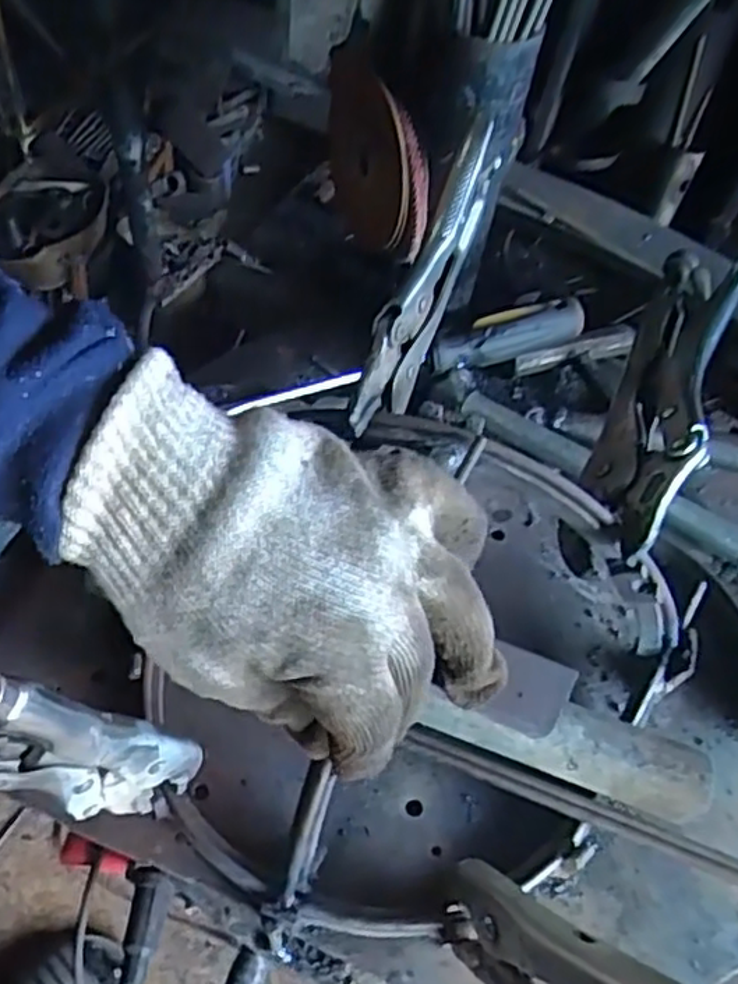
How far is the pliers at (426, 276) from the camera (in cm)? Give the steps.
Edge pixels: (485, 113), (357, 438)
Actual size parallel to the image plane ≈ 16.4 cm
Apparent size = √((485 − 357)² + (438 − 113)²) = 349 px
Focal length ≈ 820 px
Distance from the camera = focal length × actual size / apparent size = 820 × 16.4 / 349 = 38.5 cm
